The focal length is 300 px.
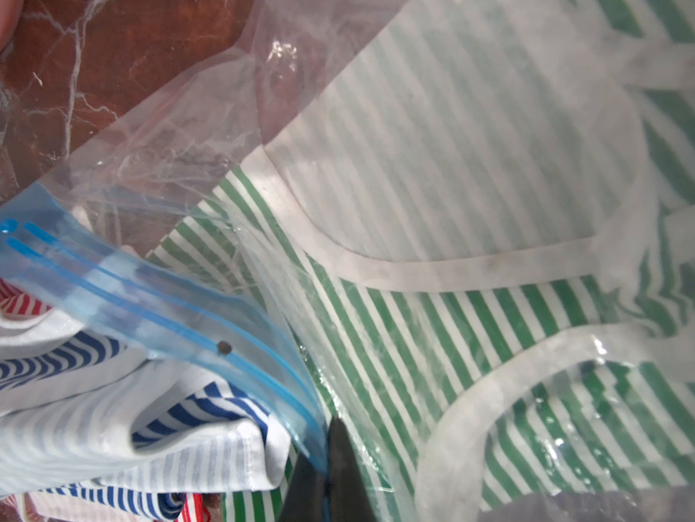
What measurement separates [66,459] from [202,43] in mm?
195

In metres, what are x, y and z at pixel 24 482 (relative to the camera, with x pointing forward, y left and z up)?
(0.126, 0.152, -0.097)

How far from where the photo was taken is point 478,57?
0.118 m

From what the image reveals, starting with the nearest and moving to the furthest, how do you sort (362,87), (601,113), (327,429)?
1. (327,429)
2. (601,113)
3. (362,87)

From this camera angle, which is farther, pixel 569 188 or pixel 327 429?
pixel 569 188

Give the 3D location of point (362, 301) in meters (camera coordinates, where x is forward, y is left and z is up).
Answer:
(0.142, -0.006, -0.018)

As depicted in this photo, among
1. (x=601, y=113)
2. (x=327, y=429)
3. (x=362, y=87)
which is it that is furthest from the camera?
(x=362, y=87)

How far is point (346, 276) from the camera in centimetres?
14.3

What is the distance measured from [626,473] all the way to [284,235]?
16.5 centimetres

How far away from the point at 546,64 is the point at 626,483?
5.87 inches

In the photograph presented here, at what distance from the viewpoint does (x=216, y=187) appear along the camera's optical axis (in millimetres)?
154

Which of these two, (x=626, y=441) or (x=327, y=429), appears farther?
(x=626, y=441)

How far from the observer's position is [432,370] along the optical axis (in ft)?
0.447

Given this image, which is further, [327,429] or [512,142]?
[512,142]

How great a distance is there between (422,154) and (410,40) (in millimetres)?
43

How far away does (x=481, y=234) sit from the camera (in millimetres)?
126

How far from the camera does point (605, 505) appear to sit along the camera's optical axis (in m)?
0.126

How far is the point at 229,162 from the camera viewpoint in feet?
0.496

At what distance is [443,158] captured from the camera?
12.6cm

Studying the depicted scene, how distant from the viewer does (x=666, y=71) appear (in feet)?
0.345

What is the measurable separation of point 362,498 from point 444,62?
0.453ft

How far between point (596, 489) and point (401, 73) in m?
0.174

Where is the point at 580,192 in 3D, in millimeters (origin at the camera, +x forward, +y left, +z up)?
(115, -84, 23)
